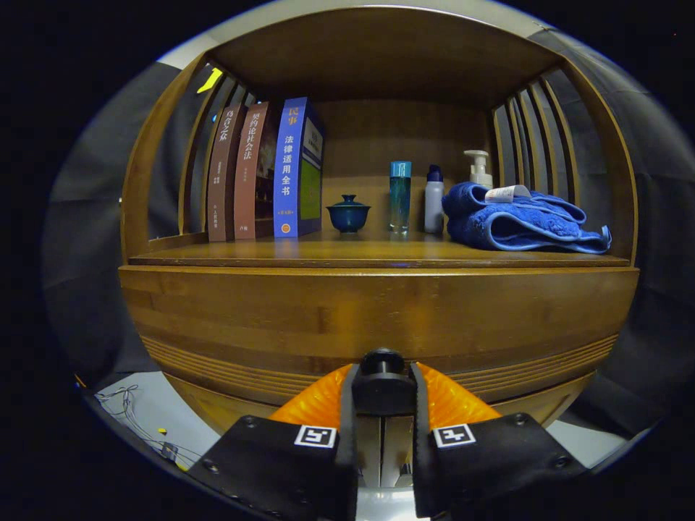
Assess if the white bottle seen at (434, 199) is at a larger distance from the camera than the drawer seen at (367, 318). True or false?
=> true
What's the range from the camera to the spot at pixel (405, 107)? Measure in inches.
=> 16.3 inches
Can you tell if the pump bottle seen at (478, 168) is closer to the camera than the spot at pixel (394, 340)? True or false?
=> false
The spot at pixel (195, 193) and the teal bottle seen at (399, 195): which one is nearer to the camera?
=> the spot at pixel (195, 193)
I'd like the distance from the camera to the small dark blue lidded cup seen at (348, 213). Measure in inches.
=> 14.4 inches
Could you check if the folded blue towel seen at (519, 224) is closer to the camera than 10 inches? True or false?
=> true
